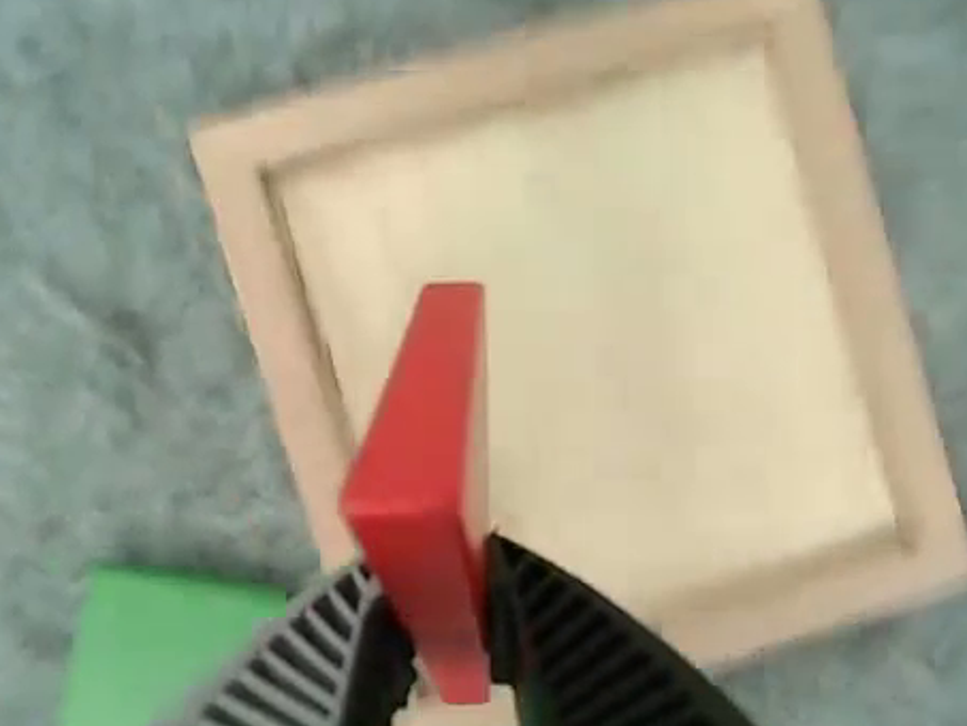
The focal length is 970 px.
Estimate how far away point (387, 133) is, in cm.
16.6
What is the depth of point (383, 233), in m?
0.169
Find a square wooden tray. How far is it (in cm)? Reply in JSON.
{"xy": [857, 391], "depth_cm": 16.9}
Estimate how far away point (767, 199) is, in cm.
16.9
